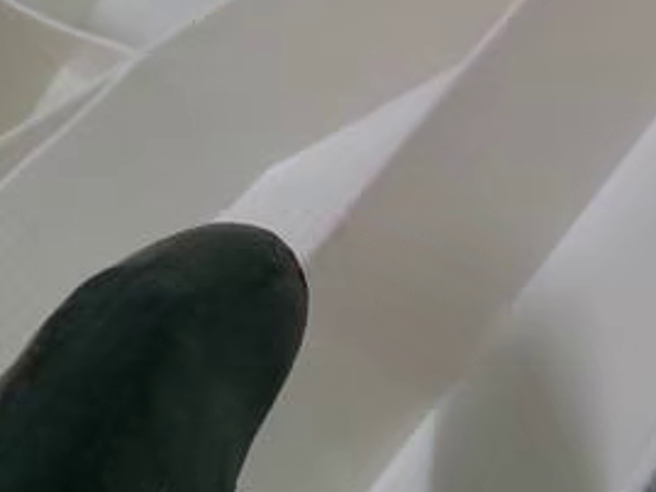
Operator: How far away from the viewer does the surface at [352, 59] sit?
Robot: around 16.4 cm
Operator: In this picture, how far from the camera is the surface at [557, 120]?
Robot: around 12.7 cm
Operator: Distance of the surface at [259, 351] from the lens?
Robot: around 9.0 cm
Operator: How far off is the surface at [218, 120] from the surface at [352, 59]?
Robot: around 2.4 cm
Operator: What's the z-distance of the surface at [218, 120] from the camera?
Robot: around 16.4 cm
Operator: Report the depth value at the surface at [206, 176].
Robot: around 16.7 cm
